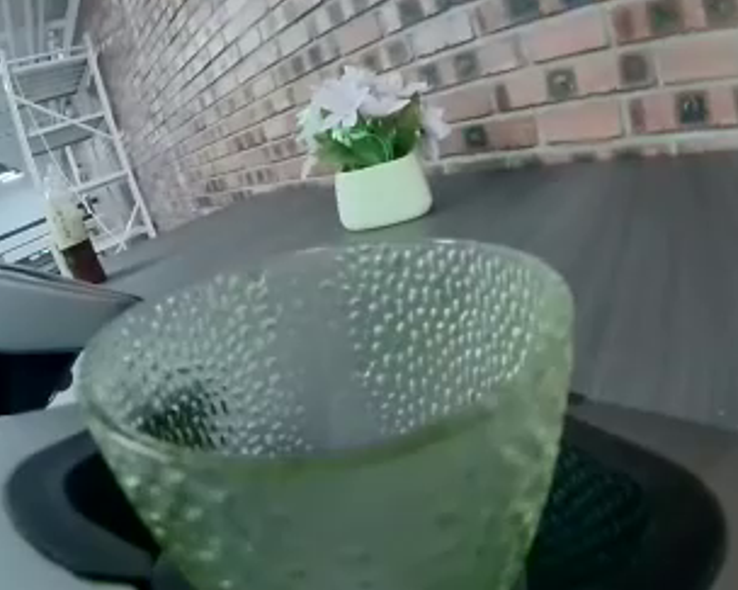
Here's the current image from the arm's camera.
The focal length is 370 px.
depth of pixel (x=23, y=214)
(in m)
About 3.754 m from the camera.
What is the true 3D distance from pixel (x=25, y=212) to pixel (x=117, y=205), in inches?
approx 105.4 in
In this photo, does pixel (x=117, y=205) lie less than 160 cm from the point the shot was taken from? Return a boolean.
false
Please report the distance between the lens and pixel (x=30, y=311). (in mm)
Approximately 118 mm.
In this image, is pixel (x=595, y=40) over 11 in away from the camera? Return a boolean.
true
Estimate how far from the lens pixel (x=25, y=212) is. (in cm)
It's about 377.5 cm away.
